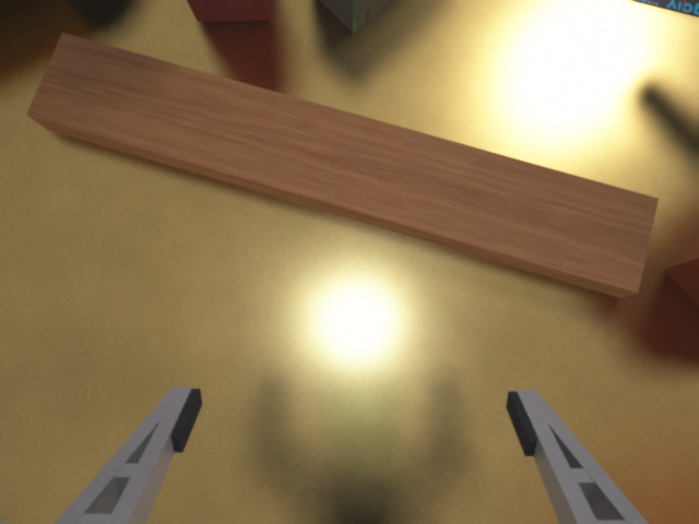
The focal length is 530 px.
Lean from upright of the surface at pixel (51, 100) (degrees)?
90°
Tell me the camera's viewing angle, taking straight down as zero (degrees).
10°
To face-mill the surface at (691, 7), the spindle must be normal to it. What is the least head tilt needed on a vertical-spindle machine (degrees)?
1°
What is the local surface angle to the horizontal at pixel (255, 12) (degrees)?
90°
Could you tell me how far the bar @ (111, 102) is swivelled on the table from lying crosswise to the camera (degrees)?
17°
